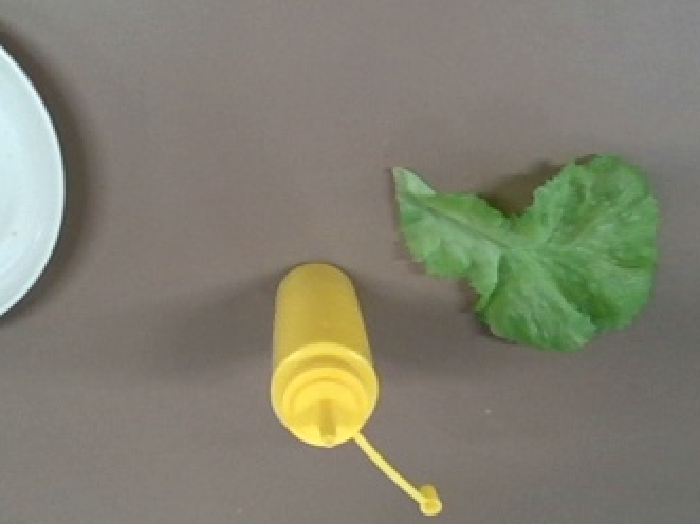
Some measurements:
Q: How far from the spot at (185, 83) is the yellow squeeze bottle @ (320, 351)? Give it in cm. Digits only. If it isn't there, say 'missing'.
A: 18.3
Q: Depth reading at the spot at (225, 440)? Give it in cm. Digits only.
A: 51.7
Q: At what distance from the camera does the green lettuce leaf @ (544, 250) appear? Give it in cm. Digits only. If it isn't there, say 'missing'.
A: 48.2
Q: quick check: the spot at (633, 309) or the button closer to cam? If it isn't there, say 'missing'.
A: missing
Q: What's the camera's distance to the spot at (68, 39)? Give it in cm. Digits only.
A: 44.1
